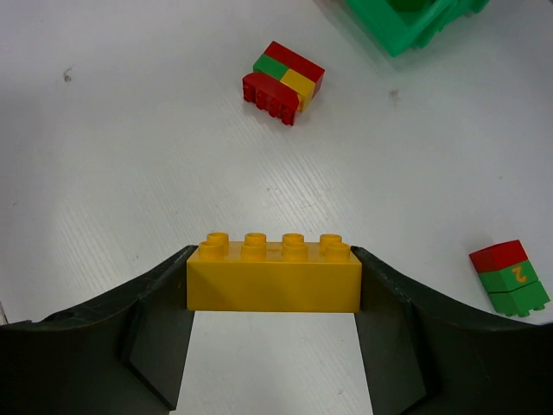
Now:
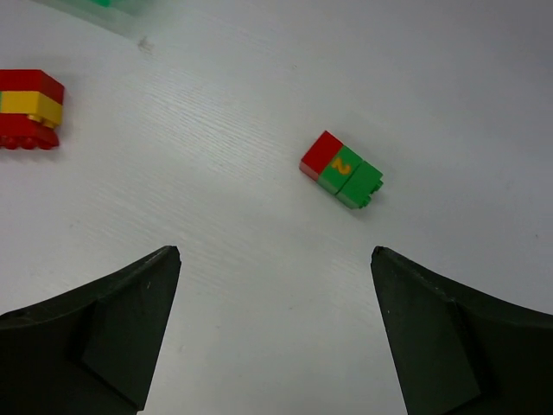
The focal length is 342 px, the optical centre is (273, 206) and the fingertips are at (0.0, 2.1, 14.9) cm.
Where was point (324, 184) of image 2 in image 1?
[489, 279]
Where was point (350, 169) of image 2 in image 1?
[525, 281]
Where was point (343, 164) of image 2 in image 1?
[521, 274]
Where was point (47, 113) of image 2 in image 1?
[306, 100]
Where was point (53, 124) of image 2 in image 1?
[299, 109]
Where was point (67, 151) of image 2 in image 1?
[296, 134]
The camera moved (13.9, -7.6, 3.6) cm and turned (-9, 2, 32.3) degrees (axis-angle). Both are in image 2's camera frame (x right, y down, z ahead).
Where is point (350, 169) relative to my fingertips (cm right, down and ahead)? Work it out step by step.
In image 1: (525, 281)
Lens distortion: small
Corrected for the turn = (525, 281) rotated by (9, -2, -32.3) degrees = (496, 88)
Disparity in x = 496 - 350 = 146 px
Pixels from centre = 496 - 273 = 223 px
Depth = (focal length · move right - pixels from centre · move ahead) / disparity = (342 · 13.9 - 223 · 3.6) / 146 = (4753.8 - 802.8) / 146 = 3951 / 146 = 27.1 cm
Right of the camera = (x - centre x) · depth / focal length = (350 - 273) · 27.1 / 342 = 6.1 cm
Down from the camera = (y - centre y) · depth / focal length = (169 - 206) · 27.1 / 342 = -2.9 cm
From the fingertips = (right, down, depth) - fingertips = (6.1, -2.9, 27.1) - (0.0, 2.1, 14.9) = (6.1, -5.0, 12.2) cm
Would closing now pinch that exact spot? no
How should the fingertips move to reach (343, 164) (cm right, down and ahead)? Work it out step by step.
In image 1: (521, 274)
Lens distortion: small
Corrected for the turn = (521, 274) rotated by (9, -2, -32.3) degrees = (490, 84)
Disparity in x = 490 - 343 = 147 px
Pixels from centre = 490 - 273 = 217 px
Depth = (focal length · move right - pixels from centre · move ahead) / disparity = (342 · 13.9 - 217 · 3.6) / 147 = (4753.8 - 781.2) / 147 = 3972.6 / 147 = 27.0 cm
Right of the camera = (x - centre x) · depth / focal length = (343 - 273) · 27.0 / 342 = 5.5 cm
Down from the camera = (y - centre y) · depth / focal length = (164 - 206) · 27.0 / 342 = -3.3 cm
From the fingertips = (right, down, depth) - fingertips = (5.5, -3.3, 27.0) - (0.0, 2.1, 14.9) = (5.5, -5.4, 12.1) cm
Would closing now pinch that exact spot? no
